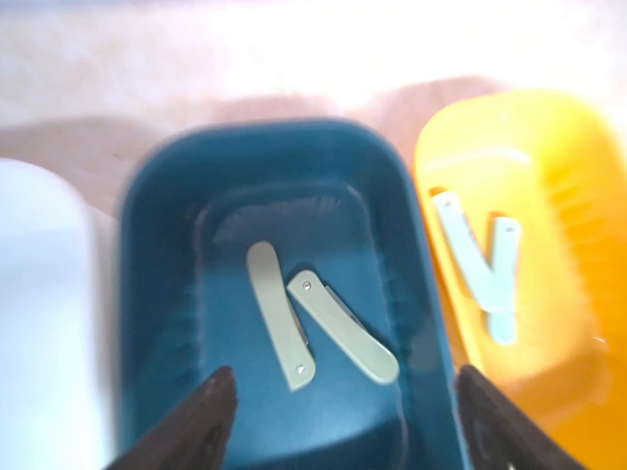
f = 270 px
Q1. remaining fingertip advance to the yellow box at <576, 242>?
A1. 14.3 cm.

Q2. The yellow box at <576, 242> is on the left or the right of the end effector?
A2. Right.

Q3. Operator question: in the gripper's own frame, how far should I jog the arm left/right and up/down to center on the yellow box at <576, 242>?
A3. 20.6 cm to the right / 2.8 cm down.

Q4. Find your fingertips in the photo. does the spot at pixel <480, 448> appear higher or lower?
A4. Lower.

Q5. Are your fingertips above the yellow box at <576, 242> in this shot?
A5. No.

